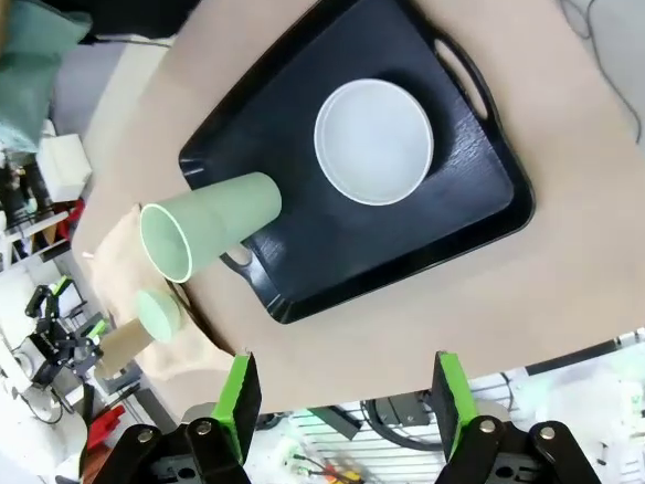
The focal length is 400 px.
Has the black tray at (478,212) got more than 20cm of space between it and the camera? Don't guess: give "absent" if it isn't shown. yes
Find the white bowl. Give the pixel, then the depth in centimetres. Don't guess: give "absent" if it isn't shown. (373,140), 38.4cm
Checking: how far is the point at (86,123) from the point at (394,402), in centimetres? roughly 269.1cm
